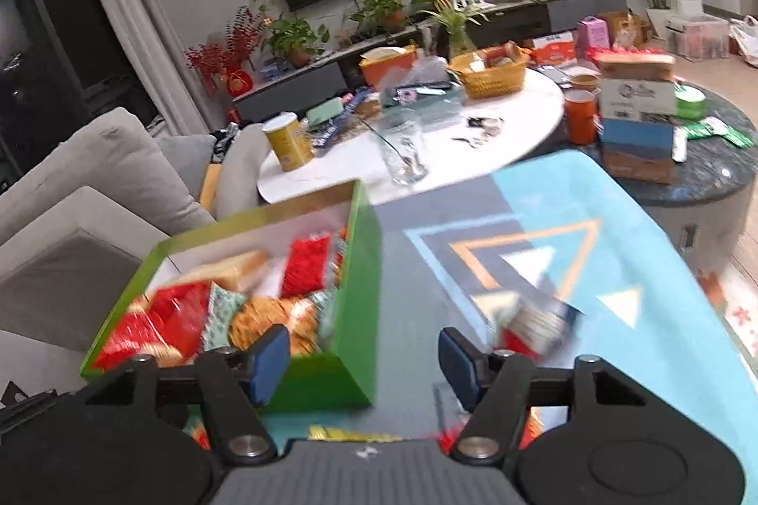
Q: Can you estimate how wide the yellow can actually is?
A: 3.3 in
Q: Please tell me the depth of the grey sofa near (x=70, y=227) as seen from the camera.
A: 15.9 in
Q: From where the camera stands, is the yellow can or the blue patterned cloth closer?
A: The blue patterned cloth
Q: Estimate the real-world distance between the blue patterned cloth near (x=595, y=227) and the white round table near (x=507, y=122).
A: 18.8 in
